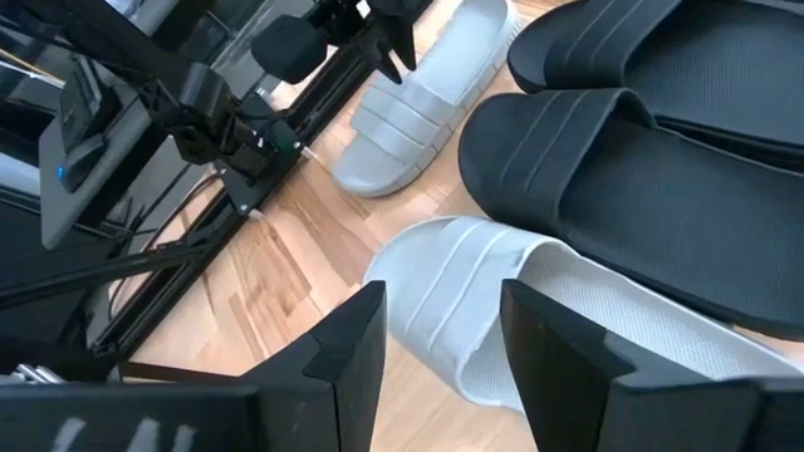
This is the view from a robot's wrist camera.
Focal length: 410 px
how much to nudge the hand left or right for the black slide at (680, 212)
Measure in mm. The off-center distance of the black slide at (680, 212) from the gripper centerline is 131 mm to the right.
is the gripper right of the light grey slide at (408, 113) yes
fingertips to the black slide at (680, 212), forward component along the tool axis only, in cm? Measured along the approach axis, the fingertips are short of the black slide at (680, 212) by 10.6 cm.
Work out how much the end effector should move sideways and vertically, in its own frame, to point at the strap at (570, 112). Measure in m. The in-plane displacement from the gripper axis to the strap at (570, 112) amounts to 0.081 m to the right and 0.036 m up.
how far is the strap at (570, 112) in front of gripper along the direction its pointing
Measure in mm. Along where the gripper points, the separation between its tips and the strap at (570, 112) is 145 mm.
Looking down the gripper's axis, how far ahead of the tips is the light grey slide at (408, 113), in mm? To be level with the light grey slide at (408, 113), the gripper must still advance 305 mm.
